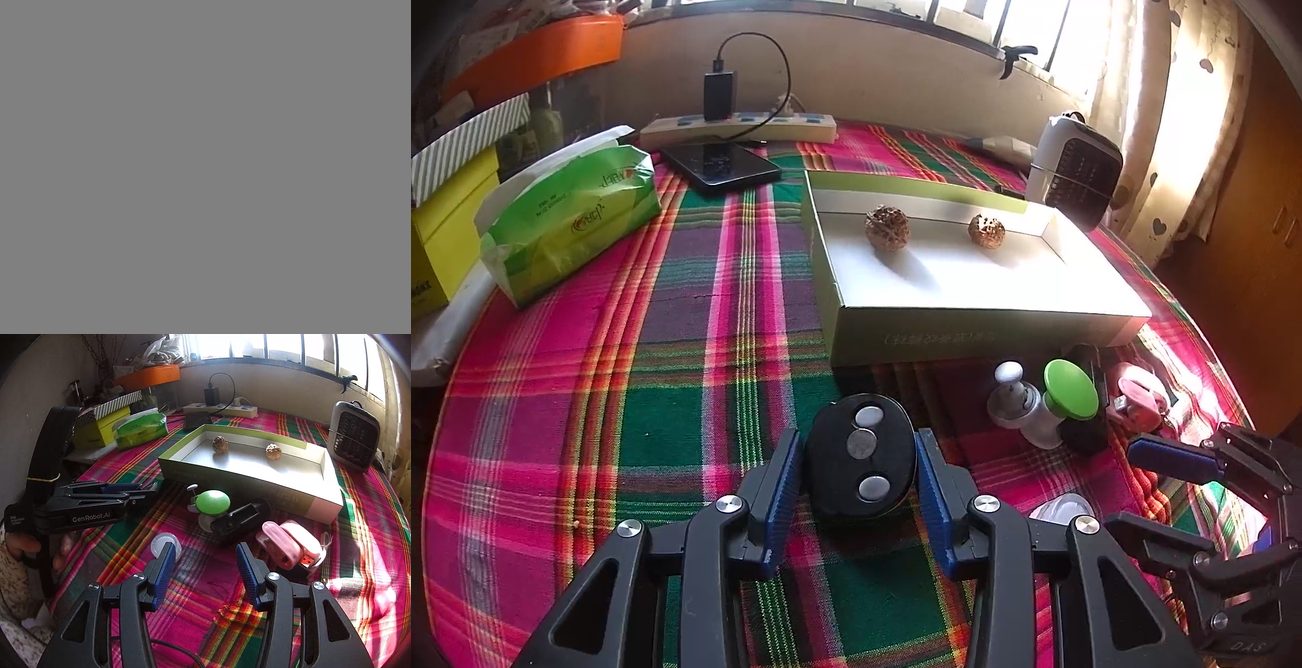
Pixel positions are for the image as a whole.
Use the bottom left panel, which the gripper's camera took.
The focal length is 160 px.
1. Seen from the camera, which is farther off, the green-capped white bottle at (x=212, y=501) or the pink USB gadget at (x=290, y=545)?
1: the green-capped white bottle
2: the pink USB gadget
1
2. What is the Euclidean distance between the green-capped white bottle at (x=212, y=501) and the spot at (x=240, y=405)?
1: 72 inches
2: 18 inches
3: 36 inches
2
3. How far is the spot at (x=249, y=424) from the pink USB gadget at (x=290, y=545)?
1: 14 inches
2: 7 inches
1
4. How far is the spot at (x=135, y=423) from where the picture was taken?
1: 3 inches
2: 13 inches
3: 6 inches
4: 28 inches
2
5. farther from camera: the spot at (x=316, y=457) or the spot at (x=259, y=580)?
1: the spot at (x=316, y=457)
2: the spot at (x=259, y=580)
1
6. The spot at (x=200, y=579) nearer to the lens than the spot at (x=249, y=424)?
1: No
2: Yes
2
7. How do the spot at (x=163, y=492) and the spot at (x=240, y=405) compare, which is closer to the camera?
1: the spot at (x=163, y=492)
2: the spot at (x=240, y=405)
1
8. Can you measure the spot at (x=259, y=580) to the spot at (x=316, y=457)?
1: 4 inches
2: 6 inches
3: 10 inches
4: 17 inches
3
